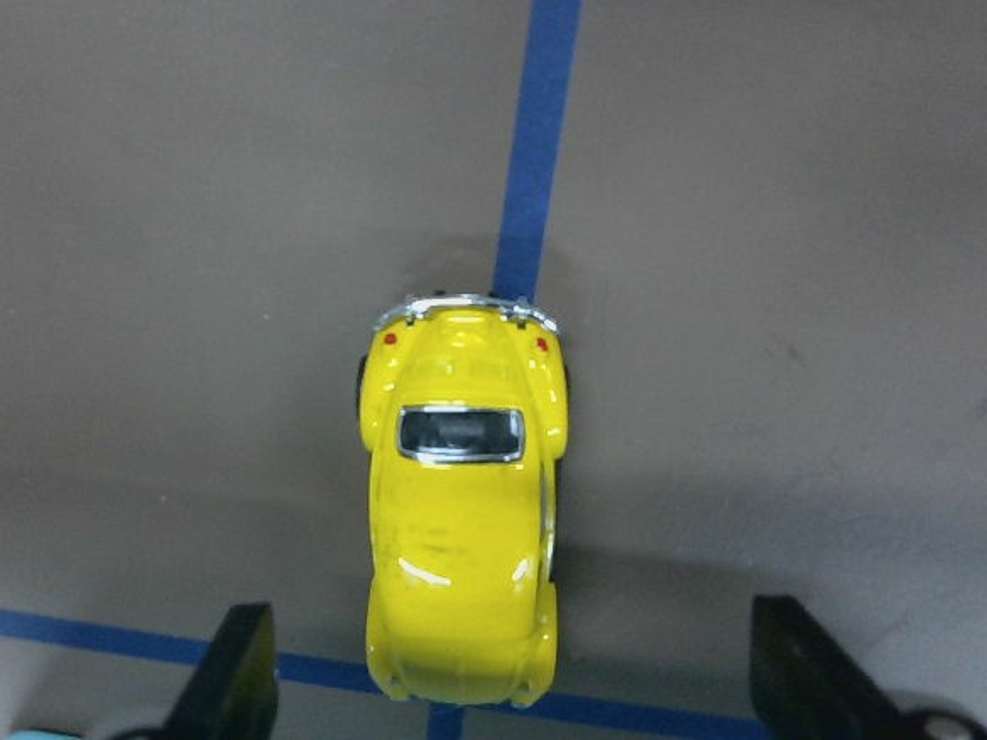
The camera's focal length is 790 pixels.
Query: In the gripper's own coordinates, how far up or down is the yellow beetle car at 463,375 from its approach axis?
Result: 4.8 centimetres up
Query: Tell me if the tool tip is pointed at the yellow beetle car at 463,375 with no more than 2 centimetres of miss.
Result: no
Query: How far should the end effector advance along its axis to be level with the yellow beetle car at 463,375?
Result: ~1.0 centimetres
